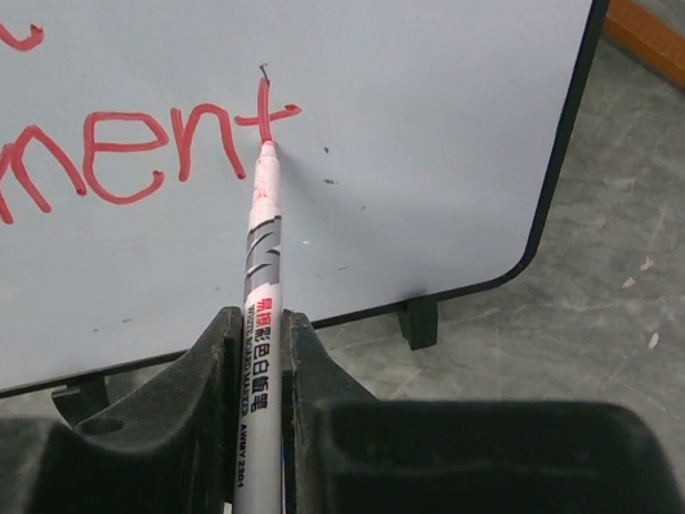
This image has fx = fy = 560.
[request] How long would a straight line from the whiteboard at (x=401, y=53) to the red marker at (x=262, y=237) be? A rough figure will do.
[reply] 68 millimeters
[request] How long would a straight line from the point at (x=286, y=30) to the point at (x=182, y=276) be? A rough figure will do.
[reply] 101 millimeters
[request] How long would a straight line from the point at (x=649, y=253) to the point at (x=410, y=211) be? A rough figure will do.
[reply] 168 millimeters
